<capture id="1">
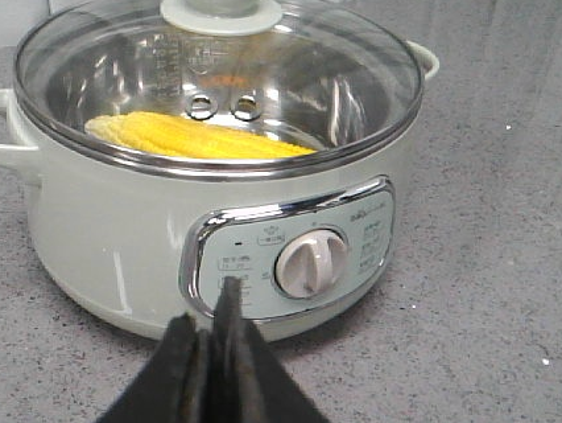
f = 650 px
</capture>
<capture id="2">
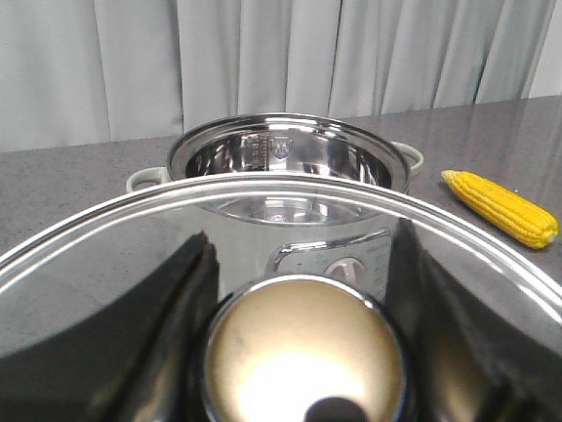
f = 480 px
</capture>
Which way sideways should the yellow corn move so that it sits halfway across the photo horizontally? left
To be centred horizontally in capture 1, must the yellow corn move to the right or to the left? right
